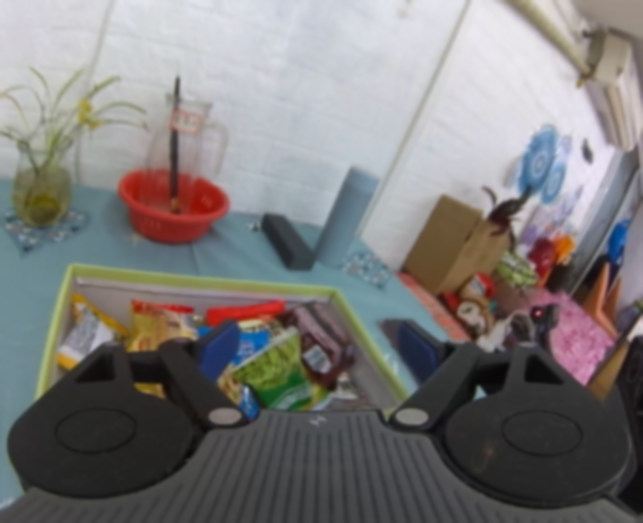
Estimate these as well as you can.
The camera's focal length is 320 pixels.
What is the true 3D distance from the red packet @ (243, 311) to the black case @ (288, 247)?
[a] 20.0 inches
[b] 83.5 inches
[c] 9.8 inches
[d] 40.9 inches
c
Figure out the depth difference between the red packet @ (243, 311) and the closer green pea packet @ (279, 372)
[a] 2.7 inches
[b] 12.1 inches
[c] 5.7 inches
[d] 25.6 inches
a
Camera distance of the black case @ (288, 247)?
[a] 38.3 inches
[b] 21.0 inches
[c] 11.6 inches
b
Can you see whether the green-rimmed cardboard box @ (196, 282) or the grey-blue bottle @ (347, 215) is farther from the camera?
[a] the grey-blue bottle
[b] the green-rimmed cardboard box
a
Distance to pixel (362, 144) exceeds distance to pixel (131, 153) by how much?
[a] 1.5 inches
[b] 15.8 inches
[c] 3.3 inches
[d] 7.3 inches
d
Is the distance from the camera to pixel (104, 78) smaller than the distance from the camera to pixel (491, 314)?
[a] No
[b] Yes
b
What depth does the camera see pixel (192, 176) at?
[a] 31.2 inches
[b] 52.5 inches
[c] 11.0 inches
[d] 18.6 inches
d
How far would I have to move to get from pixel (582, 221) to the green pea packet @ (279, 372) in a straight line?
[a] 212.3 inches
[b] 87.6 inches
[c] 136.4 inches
b
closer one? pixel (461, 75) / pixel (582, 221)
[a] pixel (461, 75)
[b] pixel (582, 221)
a
